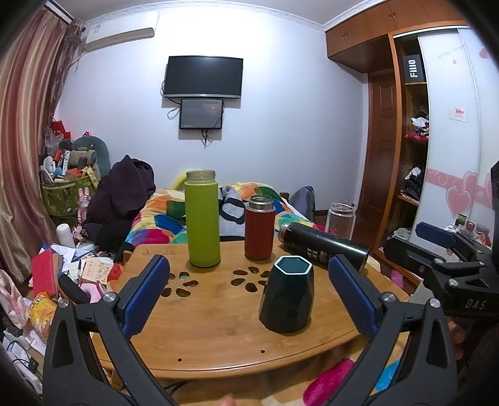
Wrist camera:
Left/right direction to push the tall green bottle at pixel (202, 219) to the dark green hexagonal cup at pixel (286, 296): right.
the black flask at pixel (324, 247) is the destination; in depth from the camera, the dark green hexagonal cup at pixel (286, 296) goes farther
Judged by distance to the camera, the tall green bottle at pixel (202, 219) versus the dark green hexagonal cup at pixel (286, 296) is farther.
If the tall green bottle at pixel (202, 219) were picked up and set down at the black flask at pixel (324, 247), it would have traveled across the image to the right.
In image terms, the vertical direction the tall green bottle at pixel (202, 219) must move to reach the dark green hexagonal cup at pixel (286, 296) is down.
